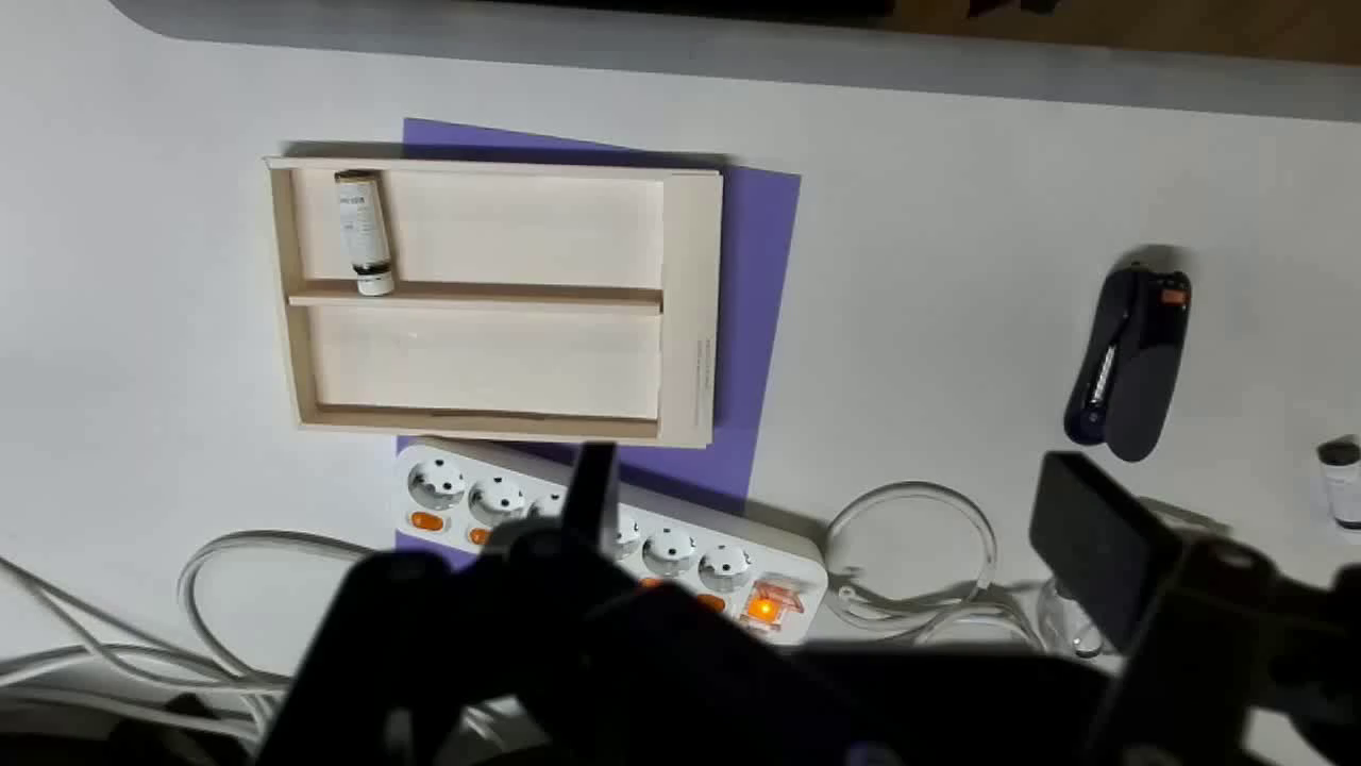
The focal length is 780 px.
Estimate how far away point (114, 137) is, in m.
0.493
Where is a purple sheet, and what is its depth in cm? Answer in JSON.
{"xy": [759, 267], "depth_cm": 52.7}
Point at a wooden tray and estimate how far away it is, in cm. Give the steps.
Location: (690, 318)
Edges: (281, 282), (717, 305)
Size in the image = sqrt((717 - 281)^2 + (305 - 282)^2) = 437 px
True size ≈ 28.9 cm
Depth = focal length * true size / size in the image = 780 * 28.9 / 437 = 51.6 cm
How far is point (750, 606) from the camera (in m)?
0.569
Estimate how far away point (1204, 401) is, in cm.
56.5
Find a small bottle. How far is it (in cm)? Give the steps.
Location: (365, 218)
Edges: (354, 170), (374, 297)
Size in the image = sqrt((374 - 354)^2 + (297 - 170)^2) = 129 px
True size ≈ 8.2 cm
Depth = focal length * true size / size in the image = 780 * 8.2 / 129 = 49.6 cm
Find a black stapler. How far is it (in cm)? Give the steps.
Location: (1139, 362)
Edges: (1107, 444), (1157, 272)
Size in the image = sqrt((1157 - 1107)^2 + (444 - 272)^2) = 179 px
True size ≈ 11.9 cm
Depth = focal length * true size / size in the image = 780 * 11.9 / 179 = 51.9 cm
